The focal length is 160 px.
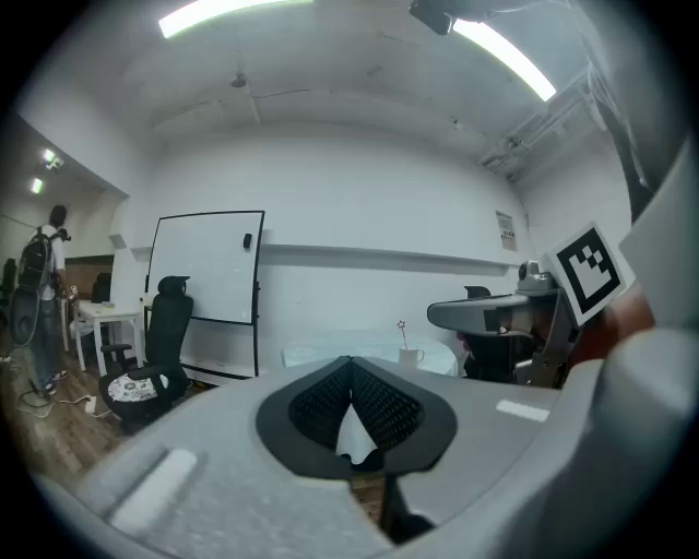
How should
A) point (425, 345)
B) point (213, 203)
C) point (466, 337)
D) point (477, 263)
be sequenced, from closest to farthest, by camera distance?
point (466, 337)
point (425, 345)
point (213, 203)
point (477, 263)

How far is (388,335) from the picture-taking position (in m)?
1.257

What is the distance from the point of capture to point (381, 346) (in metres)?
0.985

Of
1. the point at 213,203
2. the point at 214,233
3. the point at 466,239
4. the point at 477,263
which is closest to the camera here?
the point at 214,233

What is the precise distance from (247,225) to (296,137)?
4.173ft

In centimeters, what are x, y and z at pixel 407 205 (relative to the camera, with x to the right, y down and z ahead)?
(60.1, -73.8, 156.1)

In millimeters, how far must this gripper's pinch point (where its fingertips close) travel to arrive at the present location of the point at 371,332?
1354

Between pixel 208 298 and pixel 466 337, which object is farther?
pixel 208 298

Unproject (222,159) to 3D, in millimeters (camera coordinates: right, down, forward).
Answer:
(-1451, -1348, 1362)

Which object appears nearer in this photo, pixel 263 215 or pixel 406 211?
pixel 263 215

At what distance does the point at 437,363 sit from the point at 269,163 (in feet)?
7.213

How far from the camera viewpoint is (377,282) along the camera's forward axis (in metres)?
1.579

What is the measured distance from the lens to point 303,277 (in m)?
1.489

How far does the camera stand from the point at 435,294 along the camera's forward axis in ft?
5.405

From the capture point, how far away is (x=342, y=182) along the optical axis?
4.912 feet

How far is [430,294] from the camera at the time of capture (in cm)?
164.0

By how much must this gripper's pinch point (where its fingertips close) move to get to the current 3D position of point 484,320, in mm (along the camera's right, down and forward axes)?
(107, -17, 5)

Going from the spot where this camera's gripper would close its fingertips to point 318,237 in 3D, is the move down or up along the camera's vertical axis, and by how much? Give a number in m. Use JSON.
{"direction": "up", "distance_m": 0.402}

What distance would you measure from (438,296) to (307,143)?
2.232 m

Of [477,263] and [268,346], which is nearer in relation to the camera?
[268,346]

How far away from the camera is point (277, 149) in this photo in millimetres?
1462

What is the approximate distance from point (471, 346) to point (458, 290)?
6.238 ft

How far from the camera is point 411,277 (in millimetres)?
1632

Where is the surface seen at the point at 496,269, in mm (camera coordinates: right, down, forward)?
(2022, -116, 1824)

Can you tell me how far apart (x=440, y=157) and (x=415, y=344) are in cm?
232.3

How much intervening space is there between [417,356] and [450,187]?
201.1 cm

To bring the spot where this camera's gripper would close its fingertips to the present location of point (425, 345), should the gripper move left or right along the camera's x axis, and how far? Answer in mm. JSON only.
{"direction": "right", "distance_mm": 491}
